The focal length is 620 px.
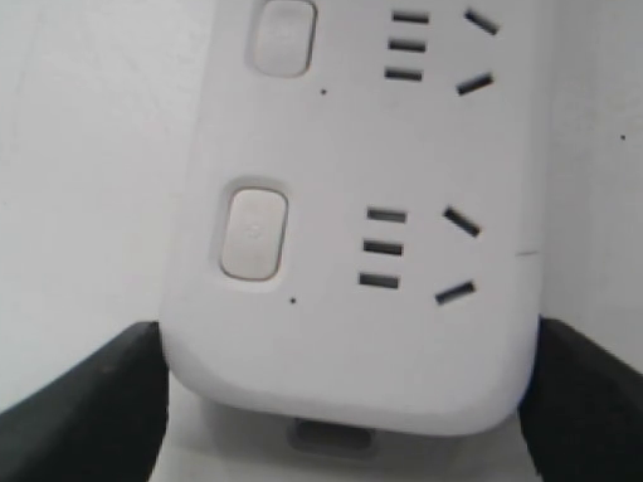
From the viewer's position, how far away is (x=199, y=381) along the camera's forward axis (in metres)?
0.110

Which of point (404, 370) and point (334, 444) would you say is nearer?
point (404, 370)

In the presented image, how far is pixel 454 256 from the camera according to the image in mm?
109

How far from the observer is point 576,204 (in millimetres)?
148

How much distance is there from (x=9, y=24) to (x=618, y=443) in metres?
0.171

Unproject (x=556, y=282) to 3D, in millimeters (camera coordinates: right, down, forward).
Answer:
(55, 10, 144)

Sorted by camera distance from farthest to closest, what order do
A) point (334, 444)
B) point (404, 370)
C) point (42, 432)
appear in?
point (334, 444) > point (404, 370) > point (42, 432)

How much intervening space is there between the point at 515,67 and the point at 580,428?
65mm

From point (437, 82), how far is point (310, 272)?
0.043 m

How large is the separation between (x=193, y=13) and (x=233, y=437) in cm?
10.8

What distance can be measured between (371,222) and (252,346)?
0.100 feet

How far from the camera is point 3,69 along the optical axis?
6.49 inches

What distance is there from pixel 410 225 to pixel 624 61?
0.087m

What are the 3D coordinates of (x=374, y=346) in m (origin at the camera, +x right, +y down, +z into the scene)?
(0.009, 0.018, 0.107)

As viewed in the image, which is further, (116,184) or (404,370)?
(116,184)

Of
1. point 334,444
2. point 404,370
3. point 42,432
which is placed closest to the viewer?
point 42,432

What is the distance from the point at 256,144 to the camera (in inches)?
4.56

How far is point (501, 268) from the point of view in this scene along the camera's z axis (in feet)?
0.355

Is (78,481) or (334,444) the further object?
(334,444)

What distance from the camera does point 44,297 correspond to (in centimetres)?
15.1

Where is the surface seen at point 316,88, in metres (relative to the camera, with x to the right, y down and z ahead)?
(-0.001, -0.029, 0.117)

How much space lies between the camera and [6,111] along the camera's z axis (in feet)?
0.531

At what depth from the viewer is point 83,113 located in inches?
6.31
